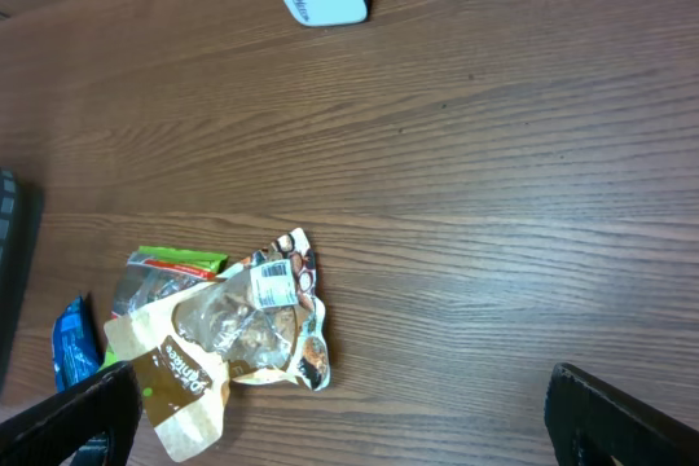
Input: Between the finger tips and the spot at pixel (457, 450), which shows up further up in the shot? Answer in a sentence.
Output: In the shot, the finger tips appear further up.
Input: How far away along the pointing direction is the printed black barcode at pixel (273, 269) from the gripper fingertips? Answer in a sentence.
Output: The forward distance from the fingertips along the approach axis to the printed black barcode at pixel (273, 269) is 27.9 cm.
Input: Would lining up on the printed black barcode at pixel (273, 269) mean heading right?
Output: nope
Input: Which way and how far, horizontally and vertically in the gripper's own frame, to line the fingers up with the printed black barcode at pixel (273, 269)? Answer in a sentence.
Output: Aligning the claw with the printed black barcode at pixel (273, 269) in the gripper's frame takes 6.6 cm left and 13.0 cm down.
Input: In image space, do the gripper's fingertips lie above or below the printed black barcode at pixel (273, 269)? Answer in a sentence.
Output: The gripper's fingertips appear below the printed black barcode at pixel (273, 269) in the 2D image.
